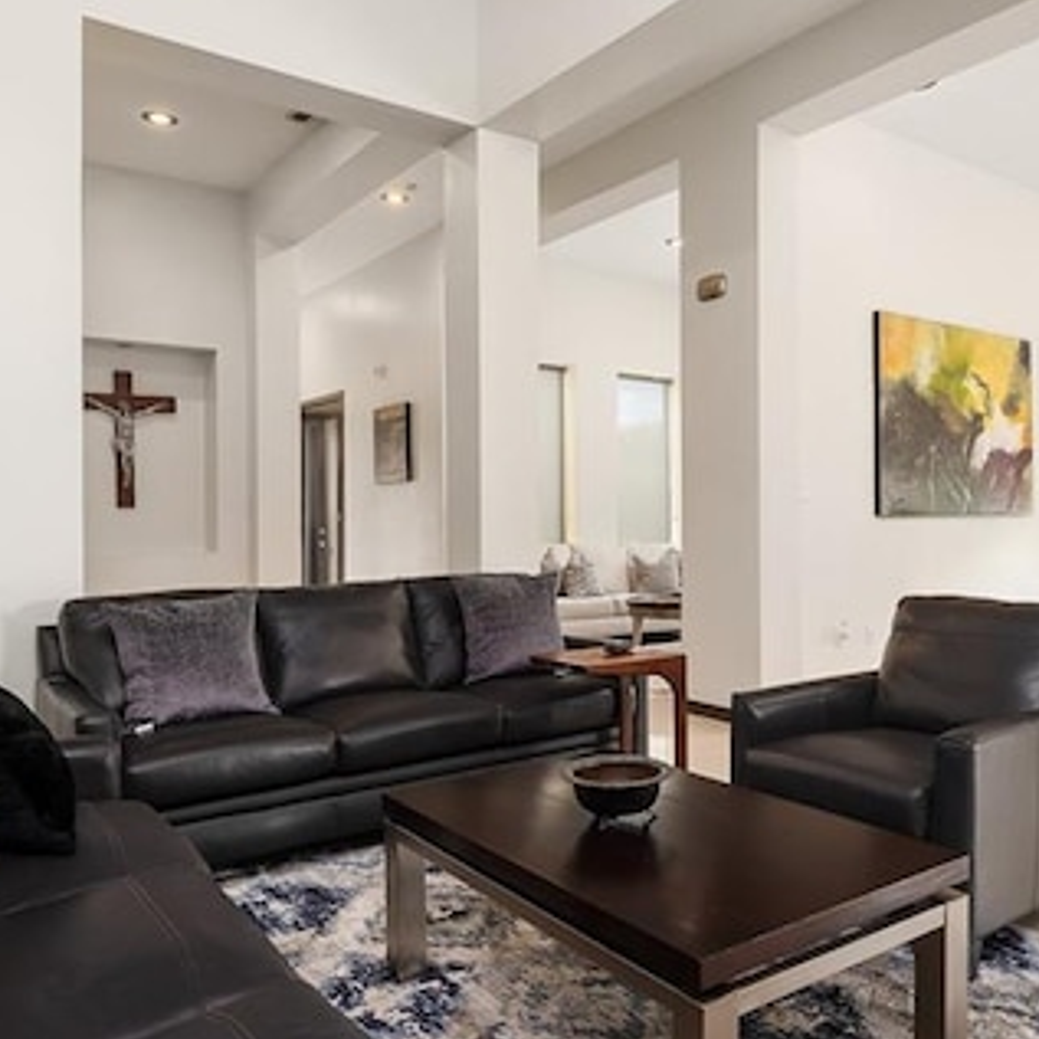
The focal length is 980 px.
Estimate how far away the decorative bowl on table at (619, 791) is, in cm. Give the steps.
Edge pixels: (568, 779), (666, 779)
True span: about 20.3 cm
Span in the image = 666 - 568 = 98 px
Distance = focal length * true span / span in the image = 980 * 20.3 / 98 = 203.0 cm
